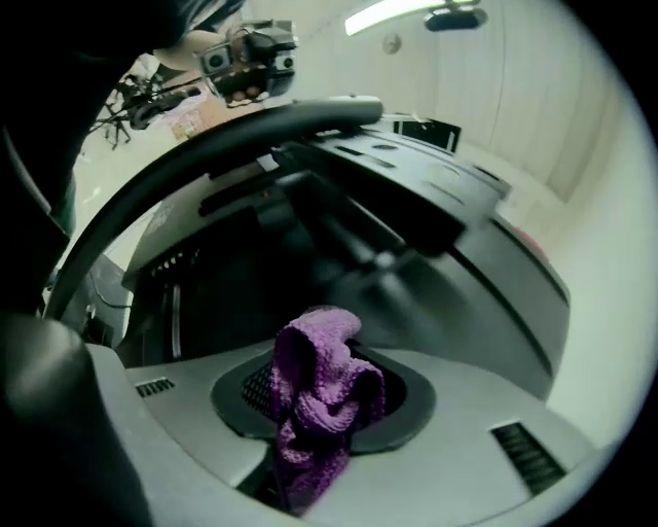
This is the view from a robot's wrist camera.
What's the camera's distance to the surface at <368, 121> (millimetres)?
Approximately 194 millimetres

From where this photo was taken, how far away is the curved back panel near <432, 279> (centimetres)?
Approximately 14.1 centimetres

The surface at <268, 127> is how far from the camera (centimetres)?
Approximately 15.4 centimetres

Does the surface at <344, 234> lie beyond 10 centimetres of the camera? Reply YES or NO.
YES

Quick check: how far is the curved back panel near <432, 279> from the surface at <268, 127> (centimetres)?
Approximately 26.1 centimetres

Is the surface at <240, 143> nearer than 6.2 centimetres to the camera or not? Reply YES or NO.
NO

